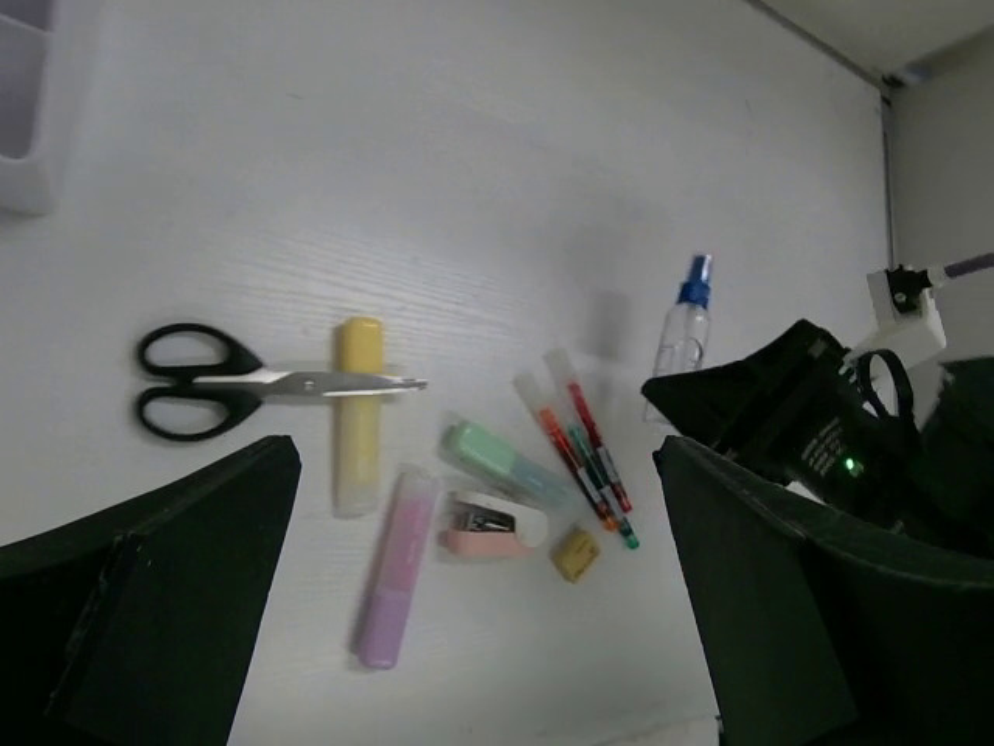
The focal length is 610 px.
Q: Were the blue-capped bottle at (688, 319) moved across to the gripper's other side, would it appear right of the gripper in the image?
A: no
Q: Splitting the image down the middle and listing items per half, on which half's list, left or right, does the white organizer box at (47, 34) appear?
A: left
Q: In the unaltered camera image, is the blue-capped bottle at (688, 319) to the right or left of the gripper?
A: right
